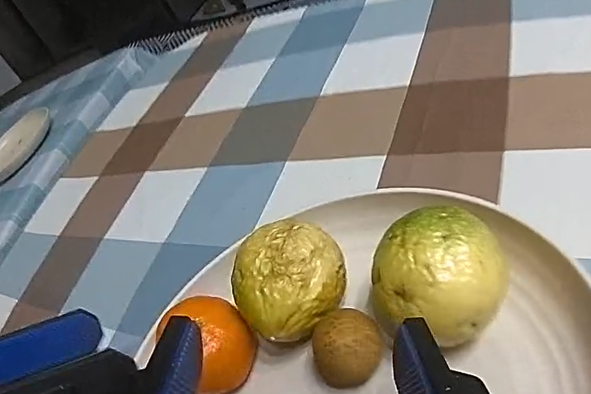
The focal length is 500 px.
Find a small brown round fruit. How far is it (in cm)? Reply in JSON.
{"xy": [348, 343], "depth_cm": 17.8}
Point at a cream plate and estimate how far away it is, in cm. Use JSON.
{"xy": [21, 140], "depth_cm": 85.2}
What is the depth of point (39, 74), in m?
2.83
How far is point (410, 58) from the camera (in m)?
0.33
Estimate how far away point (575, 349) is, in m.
0.15
